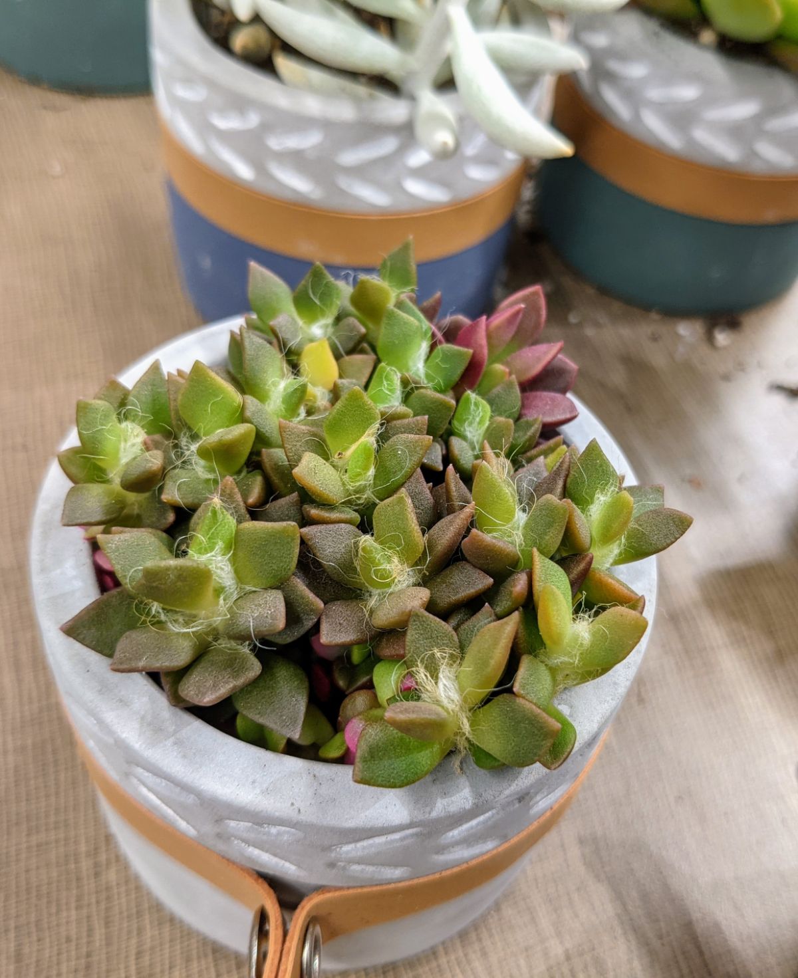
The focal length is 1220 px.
Query: Measure the width of the textured ceramic pot at (290, 789) from the image. I need it in inches. Tell me briefly.
Result: The width across the textured ceramic pot at (290, 789) works out to 4 in.
Query: At what distance from the camera does the textured ceramic pot at (290, 789) appear? I need it in inches. Tell me briefly.
Result: The textured ceramic pot at (290, 789) has a depth from the camera of 8 in.
